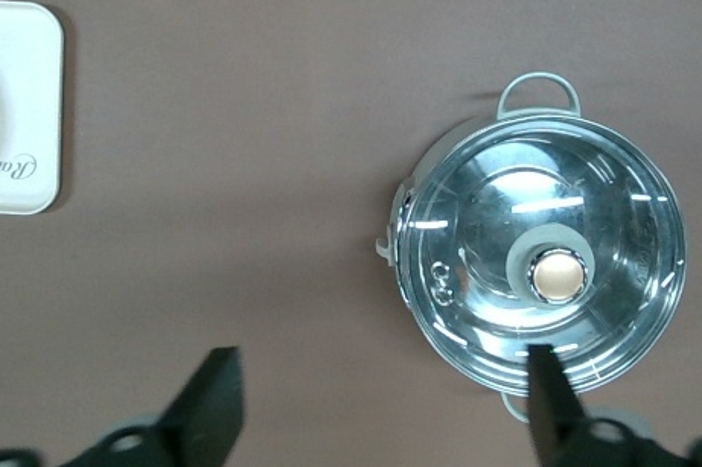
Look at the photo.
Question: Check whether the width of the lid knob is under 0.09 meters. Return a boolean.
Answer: true

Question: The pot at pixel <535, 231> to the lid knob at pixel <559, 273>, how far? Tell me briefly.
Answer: 0.040 meters or so.

